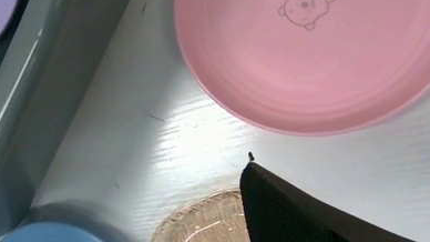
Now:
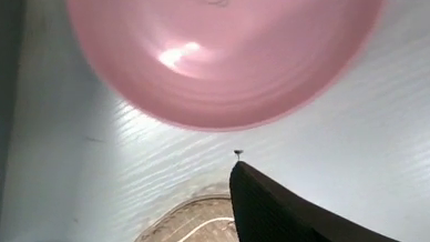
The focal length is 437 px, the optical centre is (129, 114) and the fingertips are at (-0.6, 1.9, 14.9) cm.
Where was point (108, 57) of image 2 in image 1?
[196, 47]
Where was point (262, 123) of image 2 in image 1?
[320, 134]
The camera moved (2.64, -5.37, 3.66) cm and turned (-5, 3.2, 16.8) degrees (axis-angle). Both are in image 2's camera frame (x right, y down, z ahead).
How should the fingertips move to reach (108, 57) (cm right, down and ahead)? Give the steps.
Same point in image 1: (196, 47)
Lens distortion: small
With the camera's turn undone = (196, 47) rotated by (5, -3.2, -16.8) degrees = (145, -5)
Disparity in y = -5 - 57 = -62 px
Pixels from centre = -5 - 114 = -119 px
Depth = (focal length * move down - pixels from centre * move ahead) / disparity = (437 * (-5.37) - (-119) * 3.66) / (-62) = (-2346.69 - (-435.54)) / (-62) = -1911.15 / (-62) = 30.8 cm
Right of the camera = (x - centre x) * depth / focal length = (108 - 129) * 30.8 / 437 = -1.5 cm
Down from the camera = (y - centre y) * depth / focal length = (57 - 114) * 30.8 / 437 = -4.0 cm
Offset = (right, down, depth) - fingertips = (-1.5, -4.0, 30.8) - (-0.6, 1.9, 14.9) = (-0.9, -5.9, 15.9) cm
Between the fingers? no
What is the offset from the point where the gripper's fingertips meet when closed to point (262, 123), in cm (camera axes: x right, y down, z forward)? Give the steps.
Same point in image 1: (320, 134)
Lens distortion: small
With the camera's turn undone = (320, 134) rotated by (5, -3.2, -16.8) degrees = (285, 45)
Disparity in y = 45 - 123 = -78 px
Pixels from centre = 45 - 114 = -69 px
Depth = (focal length * move down - pixels from centre * move ahead) / disparity = (437 * (-5.37) - (-69) * 3.66) / (-78) = (-2346.69 - (-252.54)) / (-78) = -2094.15 / (-78) = 26.8 cm
Right of the camera = (x - centre x) * depth / focal length = (262 - 129) * 26.8 / 437 = 8.2 cm
Down from the camera = (y - centre y) * depth / focal length = (123 - 114) * 26.8 / 437 = 0.6 cm
Offset = (right, down, depth) - fingertips = (8.2, 0.6, 26.8) - (-0.6, 1.9, 14.9) = (8.8, -1.3, 11.9) cm
Between the fingers? no
